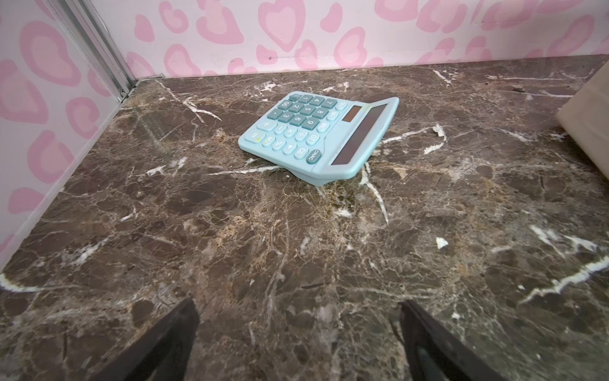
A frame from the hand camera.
### my fingertips and the calculator, less than 0.3 meters apart?
1. Yes
2. No
1. Yes

